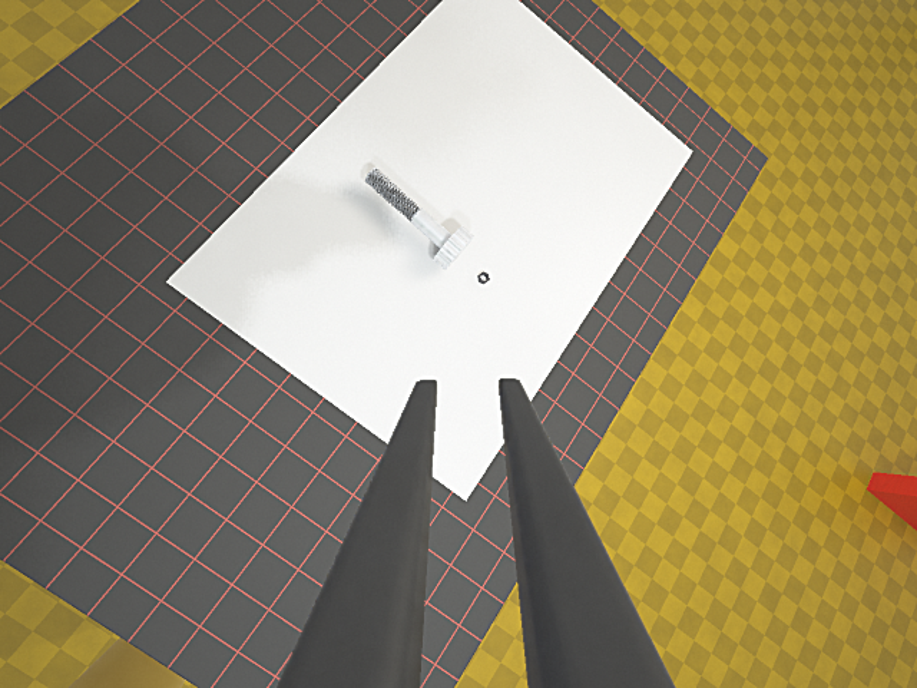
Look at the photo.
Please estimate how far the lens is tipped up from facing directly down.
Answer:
around 16 degrees
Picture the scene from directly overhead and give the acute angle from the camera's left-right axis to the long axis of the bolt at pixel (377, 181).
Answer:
around 39 degrees
